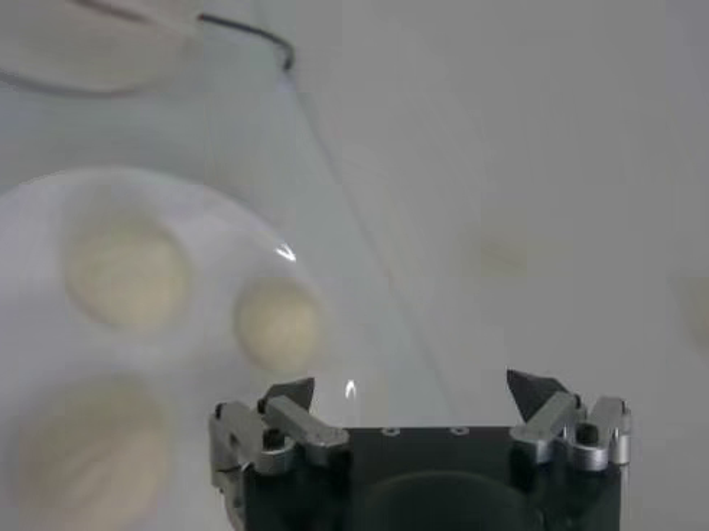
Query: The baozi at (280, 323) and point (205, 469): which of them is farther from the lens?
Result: baozi at (280, 323)
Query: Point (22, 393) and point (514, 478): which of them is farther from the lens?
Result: point (22, 393)
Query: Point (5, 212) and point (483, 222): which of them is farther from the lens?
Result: point (483, 222)
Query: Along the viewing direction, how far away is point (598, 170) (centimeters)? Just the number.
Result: 52.2
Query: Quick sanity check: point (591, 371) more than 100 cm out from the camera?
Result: No
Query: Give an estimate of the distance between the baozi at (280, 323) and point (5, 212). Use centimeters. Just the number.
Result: 22.5
